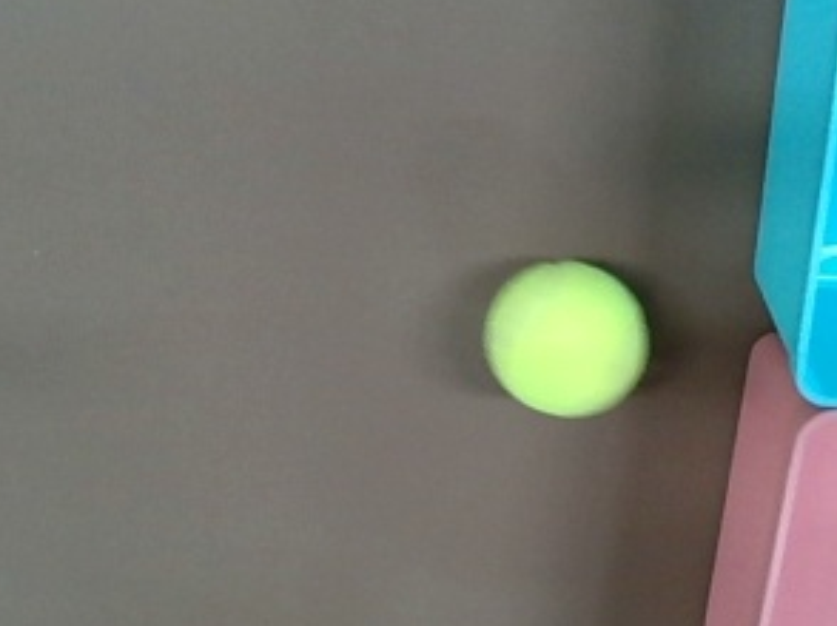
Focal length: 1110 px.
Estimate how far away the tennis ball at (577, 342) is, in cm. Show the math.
Actual span ≈ 6.7 cm
Endpoints: (577, 260), (577, 416)
Apparent span = 416 − 260 = 156 px
Distance = focal length × actual span / apparent span = 1110 × 6.7 / 156 = 47.7 cm
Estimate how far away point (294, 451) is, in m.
0.52
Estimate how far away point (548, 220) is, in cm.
48.4
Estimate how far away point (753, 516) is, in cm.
47.7
